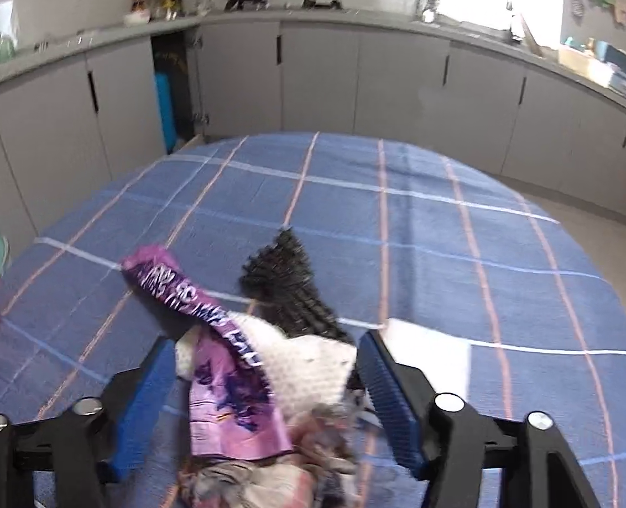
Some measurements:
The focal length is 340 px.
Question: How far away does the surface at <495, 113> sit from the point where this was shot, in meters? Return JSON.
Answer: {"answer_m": 1.444}

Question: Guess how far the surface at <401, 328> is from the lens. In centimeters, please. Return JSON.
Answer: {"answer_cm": 18.7}

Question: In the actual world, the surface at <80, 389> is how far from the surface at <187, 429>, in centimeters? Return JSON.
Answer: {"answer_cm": 7.2}

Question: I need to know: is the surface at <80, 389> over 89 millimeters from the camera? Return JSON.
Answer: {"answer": true}

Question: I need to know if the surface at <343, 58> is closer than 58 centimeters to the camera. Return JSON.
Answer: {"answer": false}

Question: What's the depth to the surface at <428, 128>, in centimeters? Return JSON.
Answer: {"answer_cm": 157.6}

